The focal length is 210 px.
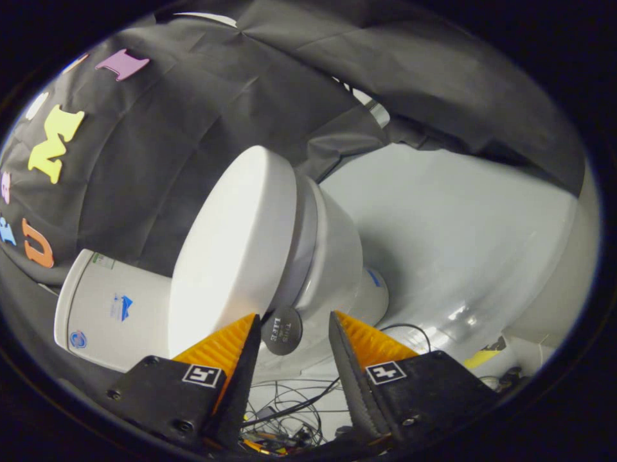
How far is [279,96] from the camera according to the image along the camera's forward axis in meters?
0.685

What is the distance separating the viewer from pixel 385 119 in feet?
2.852

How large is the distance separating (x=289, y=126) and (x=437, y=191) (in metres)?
0.681

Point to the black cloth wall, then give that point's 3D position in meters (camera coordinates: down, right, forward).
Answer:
[168,128], at (-0.505, -0.578, 0.607)

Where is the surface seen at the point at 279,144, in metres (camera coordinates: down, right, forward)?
(-0.466, -0.127, 0.879)

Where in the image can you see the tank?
(110,308)

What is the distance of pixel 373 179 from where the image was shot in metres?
0.808

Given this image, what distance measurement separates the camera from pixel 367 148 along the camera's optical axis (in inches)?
35.64

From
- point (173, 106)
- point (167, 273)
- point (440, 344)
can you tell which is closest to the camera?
point (440, 344)

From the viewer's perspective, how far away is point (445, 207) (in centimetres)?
52.3

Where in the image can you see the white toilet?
(329, 256)

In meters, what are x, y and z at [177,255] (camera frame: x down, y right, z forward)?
(0.151, -0.720, 0.968)

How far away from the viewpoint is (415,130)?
0.664 m

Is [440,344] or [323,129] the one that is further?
[323,129]

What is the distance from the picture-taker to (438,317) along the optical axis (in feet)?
1.277

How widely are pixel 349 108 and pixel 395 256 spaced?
2.453ft

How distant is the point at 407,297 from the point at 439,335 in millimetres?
157

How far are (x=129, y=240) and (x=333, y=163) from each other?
3.711 feet

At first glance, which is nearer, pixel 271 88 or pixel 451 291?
pixel 451 291

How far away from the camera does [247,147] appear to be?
84.8cm
